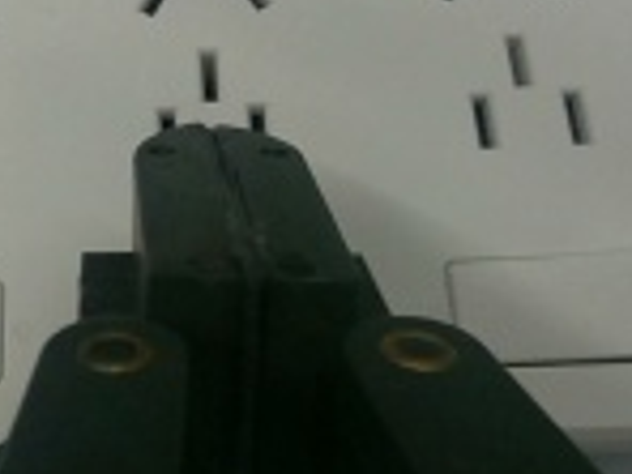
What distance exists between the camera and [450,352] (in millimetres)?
77

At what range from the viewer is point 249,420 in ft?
0.26

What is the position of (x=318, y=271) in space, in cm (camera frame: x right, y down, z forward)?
(0.0, 0.3, 7.9)

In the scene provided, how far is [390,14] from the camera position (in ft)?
0.46

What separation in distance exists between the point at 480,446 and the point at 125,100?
3.21 inches

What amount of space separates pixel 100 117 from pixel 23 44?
0.055 ft

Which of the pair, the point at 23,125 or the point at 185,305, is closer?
the point at 185,305

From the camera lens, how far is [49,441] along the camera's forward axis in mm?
62

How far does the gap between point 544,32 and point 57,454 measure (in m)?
0.10

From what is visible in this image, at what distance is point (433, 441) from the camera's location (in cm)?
6.7

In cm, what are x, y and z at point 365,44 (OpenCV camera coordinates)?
(0.7, -2.8, 13.8)

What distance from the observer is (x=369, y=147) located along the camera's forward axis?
0.13 meters

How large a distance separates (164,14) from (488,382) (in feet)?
0.27

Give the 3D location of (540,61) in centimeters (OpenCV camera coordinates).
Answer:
(3.1, -2.5, 14.0)

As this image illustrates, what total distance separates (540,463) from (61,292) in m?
0.07

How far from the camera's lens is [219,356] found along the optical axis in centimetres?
7.9

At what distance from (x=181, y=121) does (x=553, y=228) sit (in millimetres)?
52

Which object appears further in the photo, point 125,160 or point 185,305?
point 125,160

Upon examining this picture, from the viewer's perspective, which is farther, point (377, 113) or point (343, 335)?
point (377, 113)

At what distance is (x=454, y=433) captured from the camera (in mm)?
68

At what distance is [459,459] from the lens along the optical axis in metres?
0.07
